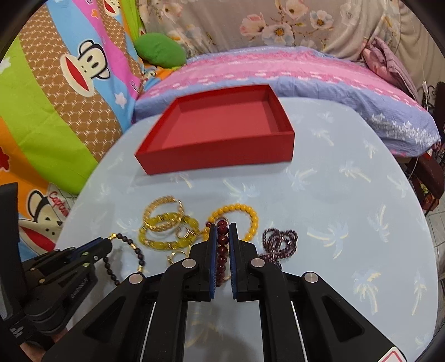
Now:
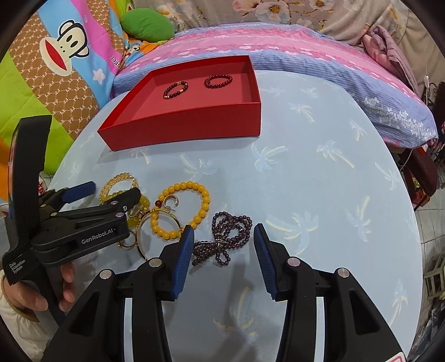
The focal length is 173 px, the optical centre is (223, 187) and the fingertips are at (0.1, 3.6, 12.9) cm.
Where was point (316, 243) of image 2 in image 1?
[349, 247]
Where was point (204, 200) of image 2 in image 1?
[253, 219]
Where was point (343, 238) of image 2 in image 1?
[368, 242]
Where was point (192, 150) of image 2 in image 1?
[232, 175]
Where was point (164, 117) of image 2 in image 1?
[202, 146]
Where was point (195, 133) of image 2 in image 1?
[234, 160]
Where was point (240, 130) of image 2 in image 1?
[275, 157]
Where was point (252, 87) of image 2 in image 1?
[278, 116]
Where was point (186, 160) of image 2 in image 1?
[230, 185]
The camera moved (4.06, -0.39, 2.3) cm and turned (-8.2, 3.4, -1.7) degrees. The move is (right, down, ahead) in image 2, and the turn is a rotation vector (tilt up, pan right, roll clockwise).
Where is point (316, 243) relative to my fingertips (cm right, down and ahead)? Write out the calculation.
Match in image 1: (349, 247)
Lens distortion: too large to triangulate
Depth by eye ~ 13.6 cm
Right of the camera ~ 8.6 cm
Down from the camera ~ 5.1 cm
From the fingertips = (right, down, depth) - fingertips = (8.6, 5.1, 13.6) - (0.1, 3.6, 12.9) = (8.5, 1.5, 0.7) cm
Between the fingers? no
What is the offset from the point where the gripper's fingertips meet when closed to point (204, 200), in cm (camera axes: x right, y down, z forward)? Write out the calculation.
Match in image 1: (253, 219)
Lens distortion: small
With the camera's turn undone = (253, 219) rotated by (8.2, -3.4, 1.7) degrees = (242, 194)
Parallax in x = 242 - 204 = 38 px
Pixels from centre = 242 - 223 = 19 px
Depth = (focal length * move right - pixels from centre * move ahead) / parallax = (173 * 4.06 - 19 * 2.3) / 38 = (702.38 - 43.7) / 38 = 658.68 / 38 = 17.3 cm
Right of the camera = (x - centre x) * depth / focal length = (204 - 223) * 17.3 / 173 = -1.9 cm
Down from the camera = (y - centre y) * depth / focal length = (200 - 187) * 17.3 / 173 = 1.3 cm
From the fingertips = (right, down, depth) - fingertips = (-1.9, 1.3, 17.3) - (0.1, 3.6, 12.9) = (-2.0, -2.3, 4.4) cm
Between the fingers? no
